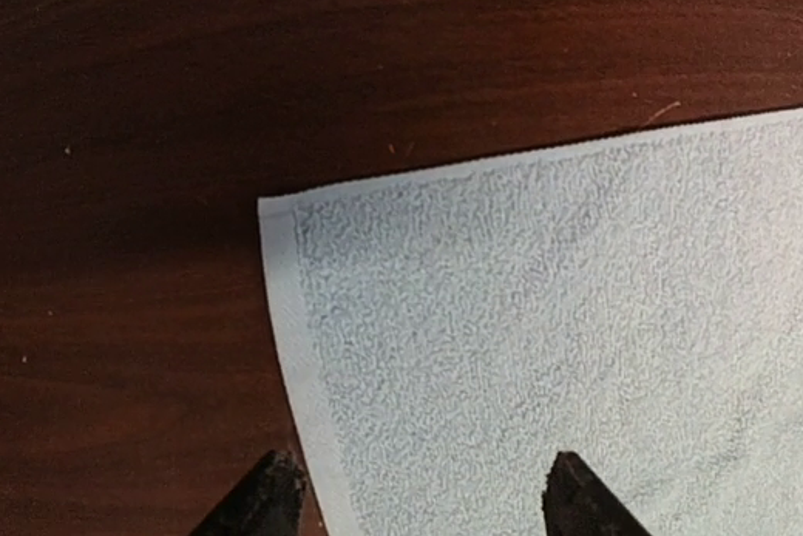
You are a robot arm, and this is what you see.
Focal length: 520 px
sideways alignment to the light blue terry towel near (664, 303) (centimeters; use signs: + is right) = +9.9
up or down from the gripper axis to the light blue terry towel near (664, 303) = down
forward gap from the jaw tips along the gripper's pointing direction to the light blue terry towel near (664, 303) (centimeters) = 9.7
